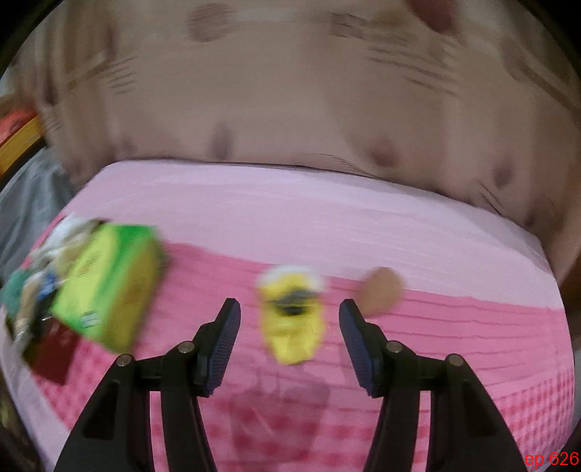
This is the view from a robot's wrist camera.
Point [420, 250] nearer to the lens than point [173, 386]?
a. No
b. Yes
a
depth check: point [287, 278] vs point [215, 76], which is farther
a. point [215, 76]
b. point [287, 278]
a
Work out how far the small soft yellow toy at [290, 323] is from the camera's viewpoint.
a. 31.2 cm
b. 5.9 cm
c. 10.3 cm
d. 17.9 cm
d
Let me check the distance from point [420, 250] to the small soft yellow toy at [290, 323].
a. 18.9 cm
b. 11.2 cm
a
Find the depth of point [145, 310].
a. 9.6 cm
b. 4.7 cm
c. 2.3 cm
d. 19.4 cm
d
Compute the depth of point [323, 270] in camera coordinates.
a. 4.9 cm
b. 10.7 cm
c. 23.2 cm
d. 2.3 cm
c
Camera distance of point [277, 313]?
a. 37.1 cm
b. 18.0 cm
b
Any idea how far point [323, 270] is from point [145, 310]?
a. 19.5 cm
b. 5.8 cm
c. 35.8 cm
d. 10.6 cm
a
